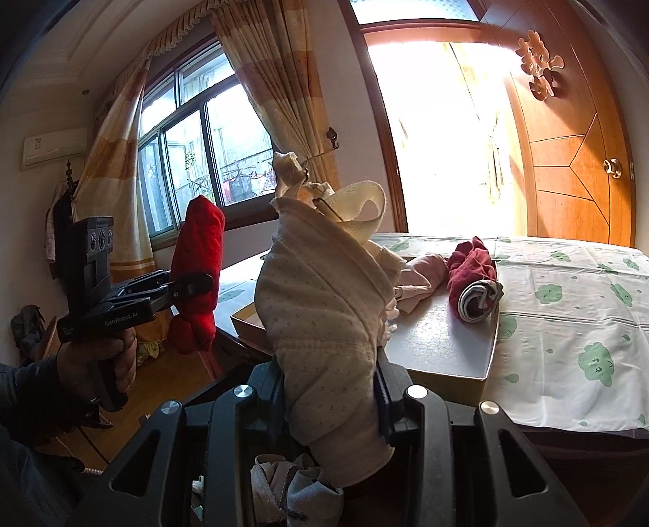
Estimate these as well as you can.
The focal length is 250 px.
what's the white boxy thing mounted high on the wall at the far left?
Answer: it's an air conditioner unit.
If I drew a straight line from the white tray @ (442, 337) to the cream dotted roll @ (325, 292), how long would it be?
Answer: 18.6 cm
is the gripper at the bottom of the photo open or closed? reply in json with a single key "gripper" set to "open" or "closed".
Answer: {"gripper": "open"}
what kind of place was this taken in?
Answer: it's a room in a home, with a curtained window and an open wooden door.
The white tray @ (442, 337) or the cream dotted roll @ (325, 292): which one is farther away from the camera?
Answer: The white tray
